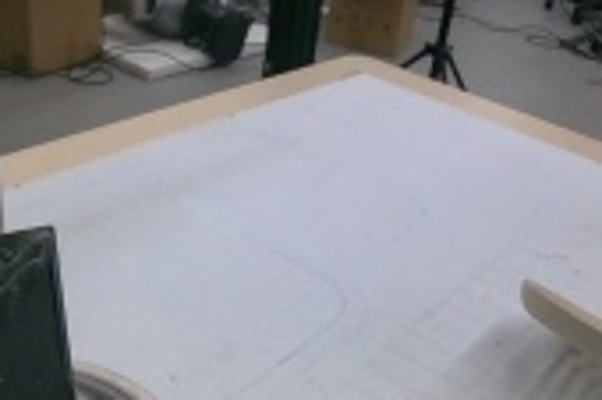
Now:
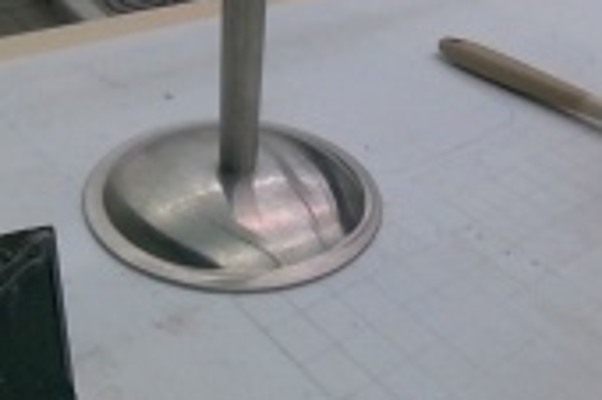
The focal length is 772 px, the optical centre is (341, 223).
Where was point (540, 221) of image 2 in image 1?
out of view
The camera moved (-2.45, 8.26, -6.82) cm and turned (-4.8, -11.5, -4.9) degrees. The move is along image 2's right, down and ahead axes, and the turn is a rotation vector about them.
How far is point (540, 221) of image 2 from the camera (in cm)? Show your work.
Same point in image 1: out of view, so can't triangulate
Depth by eye ≈ 40.8 cm
